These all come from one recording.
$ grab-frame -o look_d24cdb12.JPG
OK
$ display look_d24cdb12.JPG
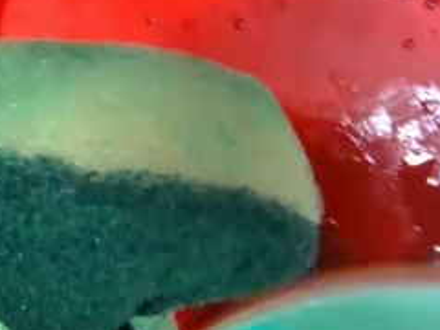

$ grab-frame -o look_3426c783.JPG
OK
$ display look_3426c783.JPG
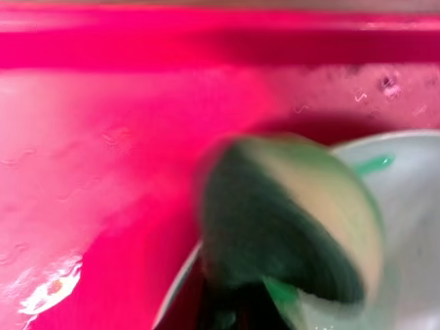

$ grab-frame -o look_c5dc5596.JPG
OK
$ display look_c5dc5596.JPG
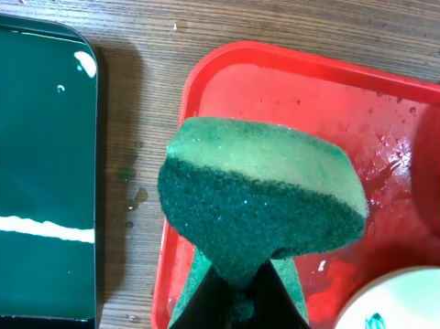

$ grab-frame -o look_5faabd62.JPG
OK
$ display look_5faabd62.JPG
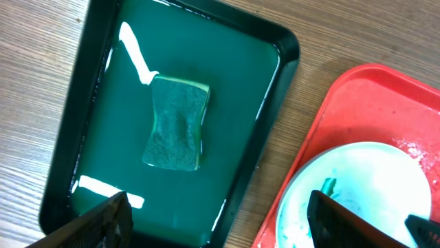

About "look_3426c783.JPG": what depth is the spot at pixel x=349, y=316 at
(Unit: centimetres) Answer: 14.4
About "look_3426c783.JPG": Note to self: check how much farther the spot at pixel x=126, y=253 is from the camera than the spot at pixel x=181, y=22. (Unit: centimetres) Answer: 3.0
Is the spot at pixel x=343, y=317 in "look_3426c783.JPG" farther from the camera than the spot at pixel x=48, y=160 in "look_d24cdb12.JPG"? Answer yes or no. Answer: yes
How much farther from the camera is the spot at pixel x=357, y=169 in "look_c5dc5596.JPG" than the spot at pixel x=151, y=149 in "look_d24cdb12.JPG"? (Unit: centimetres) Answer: 18.2
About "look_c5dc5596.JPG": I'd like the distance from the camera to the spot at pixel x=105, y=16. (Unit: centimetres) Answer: 22.1
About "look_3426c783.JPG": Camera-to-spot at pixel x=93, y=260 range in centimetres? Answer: 11.5
